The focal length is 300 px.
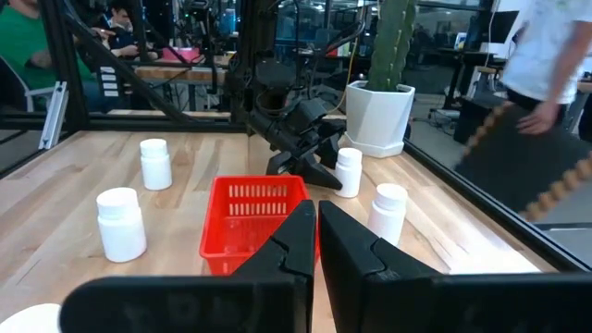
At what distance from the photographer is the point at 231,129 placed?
72.2 centimetres

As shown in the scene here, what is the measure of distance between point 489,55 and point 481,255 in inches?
169.46

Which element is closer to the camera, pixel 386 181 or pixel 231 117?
pixel 386 181

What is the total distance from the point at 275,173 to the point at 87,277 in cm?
25.0

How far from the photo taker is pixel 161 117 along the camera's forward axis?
2.402 feet

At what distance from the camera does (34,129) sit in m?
0.648

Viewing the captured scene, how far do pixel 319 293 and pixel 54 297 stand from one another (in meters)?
0.243

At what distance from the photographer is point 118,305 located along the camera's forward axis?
3.4 centimetres

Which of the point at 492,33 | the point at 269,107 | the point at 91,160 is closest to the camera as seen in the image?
the point at 269,107

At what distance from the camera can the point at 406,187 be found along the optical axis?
51.9cm

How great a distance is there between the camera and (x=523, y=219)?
0.409 metres

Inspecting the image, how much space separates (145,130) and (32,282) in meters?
0.461

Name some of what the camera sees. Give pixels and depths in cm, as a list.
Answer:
- table (481, 244): 38.3 cm
- basket (254, 217): 40.1 cm

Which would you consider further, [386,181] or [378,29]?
[378,29]

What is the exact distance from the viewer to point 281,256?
2.59 inches

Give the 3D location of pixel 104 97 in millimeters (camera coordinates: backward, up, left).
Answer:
(-1682, 382, 1064)

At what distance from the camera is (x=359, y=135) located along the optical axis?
636 millimetres

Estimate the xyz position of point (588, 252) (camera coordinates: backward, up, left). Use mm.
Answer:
(-1793, -525, -1767)
